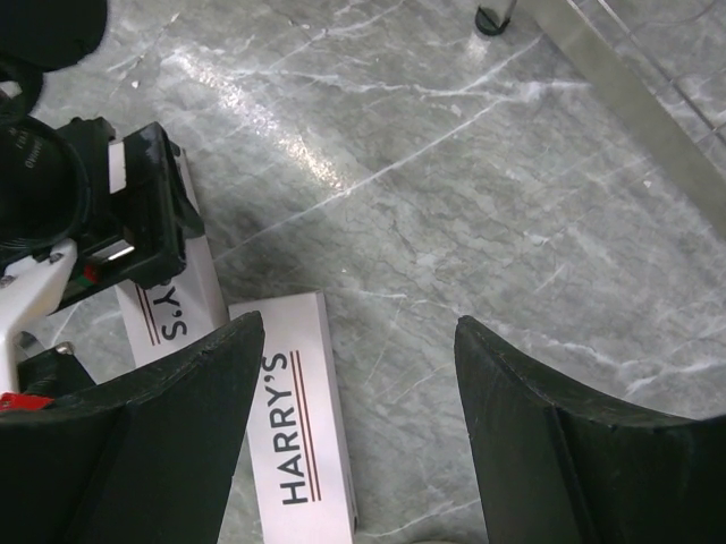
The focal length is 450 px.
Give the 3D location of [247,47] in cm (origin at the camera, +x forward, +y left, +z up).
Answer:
(31.6, 8.8, 15.9)

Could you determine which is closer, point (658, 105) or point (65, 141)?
point (65, 141)

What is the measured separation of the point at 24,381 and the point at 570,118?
0.331 m

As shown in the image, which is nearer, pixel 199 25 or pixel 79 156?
pixel 79 156

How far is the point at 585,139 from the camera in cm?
30.7

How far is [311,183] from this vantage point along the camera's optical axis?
0.314 m

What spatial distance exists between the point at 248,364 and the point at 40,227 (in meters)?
0.113

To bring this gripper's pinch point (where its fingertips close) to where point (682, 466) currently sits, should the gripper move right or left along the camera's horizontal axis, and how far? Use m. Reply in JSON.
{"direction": "right", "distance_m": 0.036}

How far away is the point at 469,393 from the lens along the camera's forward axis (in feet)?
0.408

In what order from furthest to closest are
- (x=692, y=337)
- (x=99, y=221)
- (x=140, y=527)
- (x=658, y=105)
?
(x=692, y=337) → (x=658, y=105) → (x=99, y=221) → (x=140, y=527)

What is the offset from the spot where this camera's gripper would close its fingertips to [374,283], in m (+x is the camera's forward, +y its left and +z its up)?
(0.163, -0.008, 0.008)

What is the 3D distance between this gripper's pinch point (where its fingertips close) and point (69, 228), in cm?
12.1

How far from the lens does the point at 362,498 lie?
0.312 meters

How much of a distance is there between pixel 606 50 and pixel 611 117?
0.088m

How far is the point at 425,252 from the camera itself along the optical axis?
1.020 ft

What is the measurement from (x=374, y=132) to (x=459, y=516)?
0.905ft

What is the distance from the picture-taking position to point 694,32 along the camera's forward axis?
0.305 meters

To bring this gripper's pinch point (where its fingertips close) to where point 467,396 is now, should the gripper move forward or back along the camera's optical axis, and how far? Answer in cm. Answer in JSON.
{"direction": "back", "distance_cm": 2.3}

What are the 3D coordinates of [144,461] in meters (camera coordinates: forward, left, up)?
(0.075, 0.038, -0.033)

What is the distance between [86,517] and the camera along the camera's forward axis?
6.4cm

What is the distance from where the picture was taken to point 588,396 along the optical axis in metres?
0.080

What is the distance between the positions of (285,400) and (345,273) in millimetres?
93

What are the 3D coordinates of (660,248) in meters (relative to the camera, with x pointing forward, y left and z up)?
(0.305, -0.200, 0.014)

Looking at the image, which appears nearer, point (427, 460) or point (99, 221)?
point (99, 221)

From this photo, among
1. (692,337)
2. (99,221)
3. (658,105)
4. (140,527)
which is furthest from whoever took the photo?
(692,337)

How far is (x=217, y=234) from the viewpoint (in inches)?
12.44

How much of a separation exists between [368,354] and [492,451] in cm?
21.5
